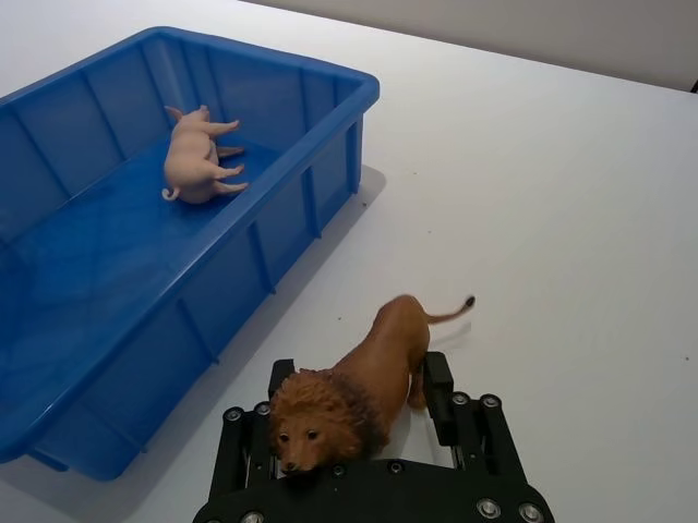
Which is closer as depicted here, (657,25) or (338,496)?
(338,496)

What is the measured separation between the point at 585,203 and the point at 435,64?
21.5 cm

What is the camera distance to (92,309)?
0.740 feet

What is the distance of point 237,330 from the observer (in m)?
0.217

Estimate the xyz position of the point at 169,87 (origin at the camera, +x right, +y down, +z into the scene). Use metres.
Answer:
(-0.130, -0.128, 0.313)

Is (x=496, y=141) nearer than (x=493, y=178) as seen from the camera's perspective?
No

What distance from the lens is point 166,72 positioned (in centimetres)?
30.6

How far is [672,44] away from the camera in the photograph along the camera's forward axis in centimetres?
36.5

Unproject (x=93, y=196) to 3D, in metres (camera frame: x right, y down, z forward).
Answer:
(-0.168, -0.043, 0.283)

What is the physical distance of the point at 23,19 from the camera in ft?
1.656

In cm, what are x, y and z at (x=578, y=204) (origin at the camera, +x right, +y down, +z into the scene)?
(15.3, -3.8, 28.2)

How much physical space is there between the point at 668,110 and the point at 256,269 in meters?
0.369

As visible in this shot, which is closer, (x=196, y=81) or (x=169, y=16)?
(x=196, y=81)

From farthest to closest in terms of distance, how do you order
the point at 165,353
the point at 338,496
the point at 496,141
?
the point at 496,141
the point at 165,353
the point at 338,496

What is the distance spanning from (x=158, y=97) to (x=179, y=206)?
95mm

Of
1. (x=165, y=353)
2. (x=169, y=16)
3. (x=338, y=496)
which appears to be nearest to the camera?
(x=338, y=496)

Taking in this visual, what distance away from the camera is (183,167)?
0.845 feet

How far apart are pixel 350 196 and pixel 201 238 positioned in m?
0.141

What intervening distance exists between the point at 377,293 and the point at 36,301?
0.184 m

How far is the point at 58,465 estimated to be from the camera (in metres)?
0.164

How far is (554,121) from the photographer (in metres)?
0.348

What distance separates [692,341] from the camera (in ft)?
0.702

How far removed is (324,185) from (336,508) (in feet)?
0.563
